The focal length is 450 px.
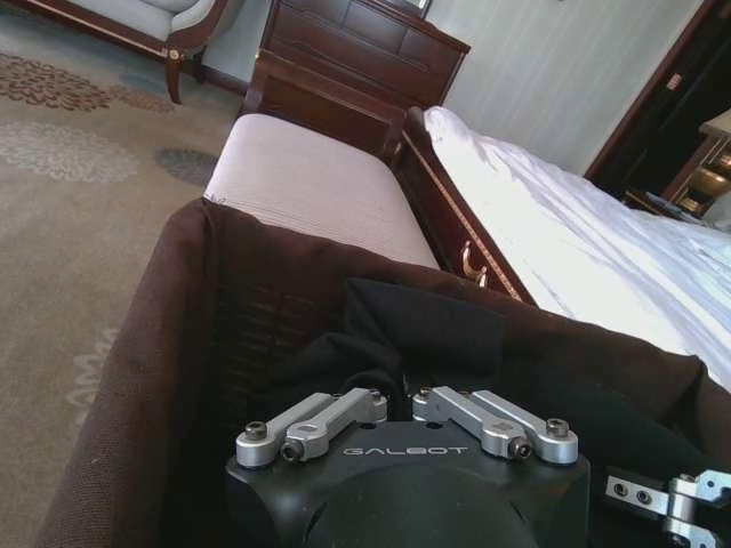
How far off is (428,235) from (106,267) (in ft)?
2.77

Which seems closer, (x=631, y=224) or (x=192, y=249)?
(x=192, y=249)

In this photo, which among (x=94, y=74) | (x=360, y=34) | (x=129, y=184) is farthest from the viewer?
(x=360, y=34)

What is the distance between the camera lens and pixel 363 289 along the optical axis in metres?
0.26

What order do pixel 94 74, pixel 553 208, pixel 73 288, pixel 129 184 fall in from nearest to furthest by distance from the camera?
pixel 553 208
pixel 73 288
pixel 129 184
pixel 94 74

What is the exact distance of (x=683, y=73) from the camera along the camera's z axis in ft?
10.69

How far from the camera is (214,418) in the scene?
29.3 centimetres

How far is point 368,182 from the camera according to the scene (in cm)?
114.3

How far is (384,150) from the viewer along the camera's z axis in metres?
1.46

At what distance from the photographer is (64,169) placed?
146.0cm

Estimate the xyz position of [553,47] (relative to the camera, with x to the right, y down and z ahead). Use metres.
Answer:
(1.336, -1.677, 3.217)

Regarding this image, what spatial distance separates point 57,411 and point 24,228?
60.4 centimetres

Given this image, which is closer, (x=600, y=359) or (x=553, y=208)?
(x=600, y=359)

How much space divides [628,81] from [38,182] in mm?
3820

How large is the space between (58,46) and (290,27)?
48.09 inches

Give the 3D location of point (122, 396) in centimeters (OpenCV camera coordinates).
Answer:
(-8.0, 3.8, 14.6)

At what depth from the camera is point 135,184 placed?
157.1 centimetres

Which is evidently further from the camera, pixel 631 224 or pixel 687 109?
pixel 687 109

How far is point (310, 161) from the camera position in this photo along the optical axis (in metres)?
1.09

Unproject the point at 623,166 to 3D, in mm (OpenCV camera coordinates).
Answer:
(2051, -919, 3598)

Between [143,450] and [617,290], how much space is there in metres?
0.57

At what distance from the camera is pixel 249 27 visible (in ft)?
9.39

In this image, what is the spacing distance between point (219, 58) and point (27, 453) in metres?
2.84
